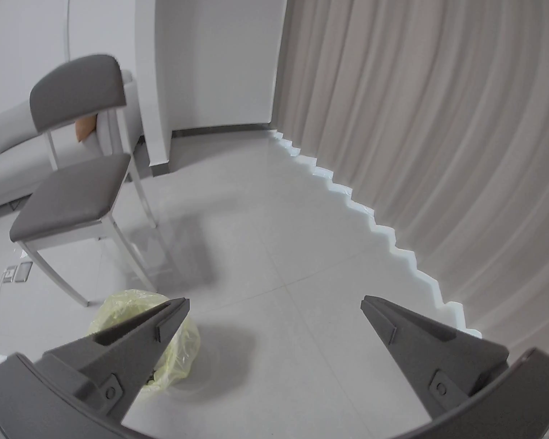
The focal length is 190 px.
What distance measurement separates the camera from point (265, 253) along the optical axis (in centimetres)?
85.3

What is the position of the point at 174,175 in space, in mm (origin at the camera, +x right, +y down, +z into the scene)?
(-719, -308, 1216)

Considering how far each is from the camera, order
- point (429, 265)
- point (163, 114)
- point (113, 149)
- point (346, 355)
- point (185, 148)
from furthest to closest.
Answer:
point (185, 148) > point (163, 114) > point (113, 149) > point (429, 265) > point (346, 355)

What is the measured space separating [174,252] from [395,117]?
1.258 meters

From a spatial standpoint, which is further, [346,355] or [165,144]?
[165,144]

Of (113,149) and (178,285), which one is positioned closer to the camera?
(178,285)

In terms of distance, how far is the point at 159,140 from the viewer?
1061 mm

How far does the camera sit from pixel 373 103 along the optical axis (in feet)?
2.869

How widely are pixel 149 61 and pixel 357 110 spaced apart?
1.251 metres

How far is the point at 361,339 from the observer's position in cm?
60.4

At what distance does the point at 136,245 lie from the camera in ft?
2.555

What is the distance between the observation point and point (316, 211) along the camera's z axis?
110.9cm

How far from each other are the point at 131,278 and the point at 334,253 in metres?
0.937

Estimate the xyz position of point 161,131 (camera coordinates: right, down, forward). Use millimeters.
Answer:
(-742, -563, 1027)

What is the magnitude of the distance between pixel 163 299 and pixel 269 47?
86.04 inches

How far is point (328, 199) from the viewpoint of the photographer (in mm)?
1209

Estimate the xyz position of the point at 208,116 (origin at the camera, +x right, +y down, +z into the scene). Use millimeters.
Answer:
(-671, -1043, 1671)

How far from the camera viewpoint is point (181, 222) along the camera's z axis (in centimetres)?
92.0

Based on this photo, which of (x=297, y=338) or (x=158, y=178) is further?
(x=158, y=178)

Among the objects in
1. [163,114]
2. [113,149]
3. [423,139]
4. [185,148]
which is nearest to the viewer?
[423,139]

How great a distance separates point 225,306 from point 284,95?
184.4cm

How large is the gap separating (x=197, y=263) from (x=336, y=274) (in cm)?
61.7

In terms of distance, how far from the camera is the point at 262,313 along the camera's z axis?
0.657 m
